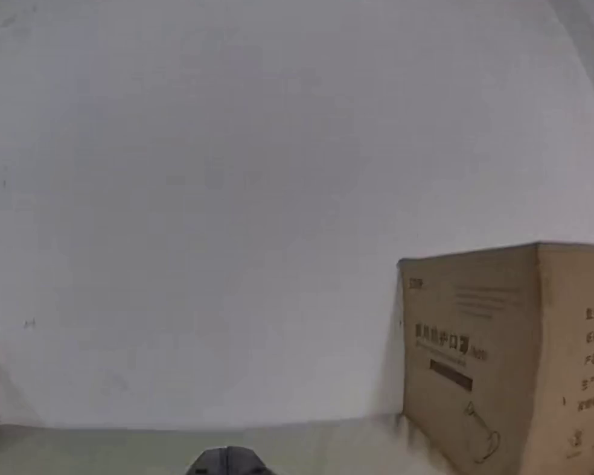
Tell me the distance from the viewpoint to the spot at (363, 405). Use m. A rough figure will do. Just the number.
1.00
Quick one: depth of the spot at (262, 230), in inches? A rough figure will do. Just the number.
41
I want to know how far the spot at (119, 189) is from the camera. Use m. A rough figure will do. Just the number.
1.00
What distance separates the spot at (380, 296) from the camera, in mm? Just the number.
1052
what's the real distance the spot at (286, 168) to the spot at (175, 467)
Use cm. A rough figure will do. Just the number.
91
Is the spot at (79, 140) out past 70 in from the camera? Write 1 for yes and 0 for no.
0
